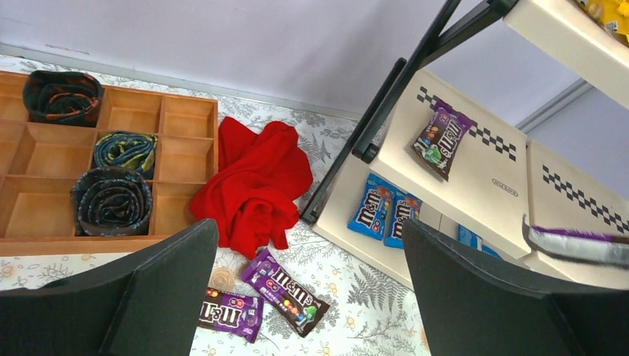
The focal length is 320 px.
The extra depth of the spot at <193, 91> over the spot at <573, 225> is 6.8 in.
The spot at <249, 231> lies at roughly 17.6 in from the camera.
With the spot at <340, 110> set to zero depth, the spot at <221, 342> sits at -12.3 in.
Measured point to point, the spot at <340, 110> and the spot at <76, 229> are 21.5 in apart.
